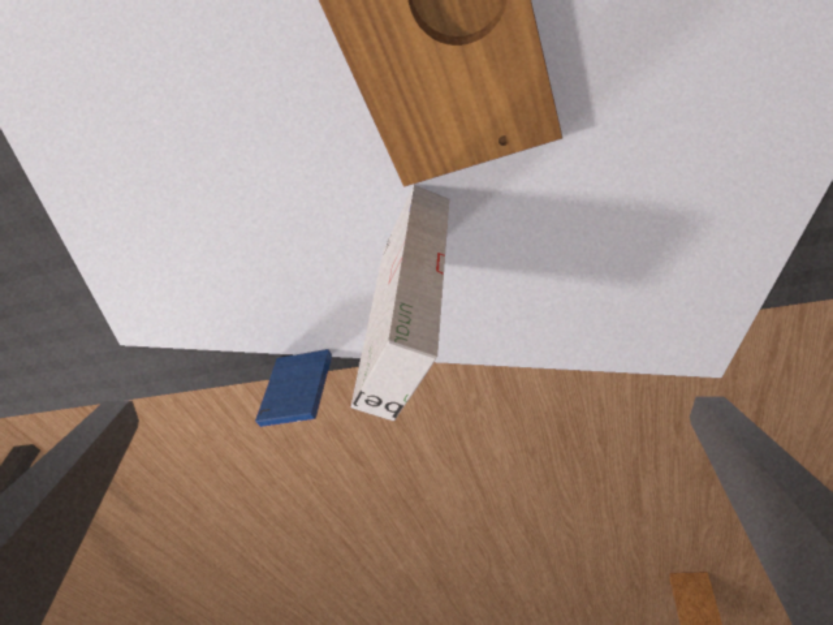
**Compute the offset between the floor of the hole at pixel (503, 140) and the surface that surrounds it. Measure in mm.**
about 3 millimeters

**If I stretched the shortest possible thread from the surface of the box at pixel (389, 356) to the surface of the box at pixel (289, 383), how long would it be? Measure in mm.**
about 99 millimeters

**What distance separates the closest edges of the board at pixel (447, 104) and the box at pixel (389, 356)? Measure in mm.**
about 8 millimeters

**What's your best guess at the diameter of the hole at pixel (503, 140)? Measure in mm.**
about 5 millimeters

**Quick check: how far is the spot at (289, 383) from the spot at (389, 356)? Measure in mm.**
about 181 millimeters

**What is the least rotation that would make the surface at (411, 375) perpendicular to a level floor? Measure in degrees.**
about 90°

